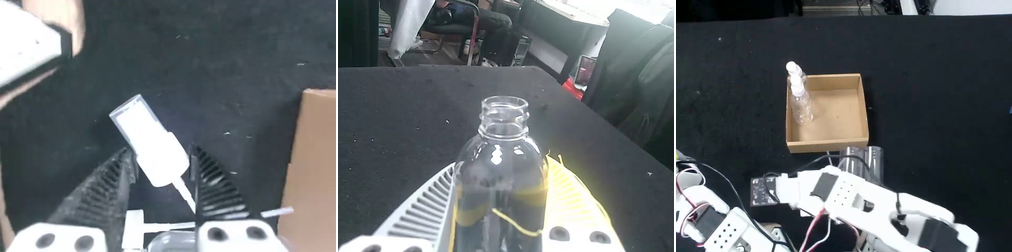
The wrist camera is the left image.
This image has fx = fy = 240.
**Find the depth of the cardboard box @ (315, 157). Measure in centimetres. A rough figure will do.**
14 centimetres.

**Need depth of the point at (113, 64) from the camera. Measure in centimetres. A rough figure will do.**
13 centimetres.

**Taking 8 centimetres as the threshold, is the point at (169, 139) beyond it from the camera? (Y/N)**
Y.

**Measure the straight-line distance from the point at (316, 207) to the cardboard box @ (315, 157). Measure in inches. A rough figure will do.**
1 inch.

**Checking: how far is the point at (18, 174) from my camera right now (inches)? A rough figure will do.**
6 inches.

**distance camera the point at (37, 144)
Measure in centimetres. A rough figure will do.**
14 centimetres.

